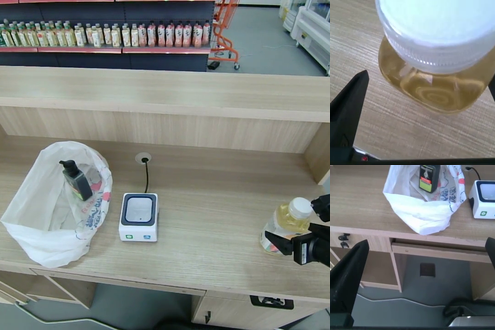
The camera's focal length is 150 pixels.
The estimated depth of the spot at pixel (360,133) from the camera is 21.1 cm.
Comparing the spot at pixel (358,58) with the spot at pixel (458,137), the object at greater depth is the spot at pixel (358,58).
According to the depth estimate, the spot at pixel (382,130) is 20.8 cm from the camera.
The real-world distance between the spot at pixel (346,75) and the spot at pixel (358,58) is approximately 3.2 cm.
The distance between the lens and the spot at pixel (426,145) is 19.6 cm.
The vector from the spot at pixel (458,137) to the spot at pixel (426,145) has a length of 4.2 cm.
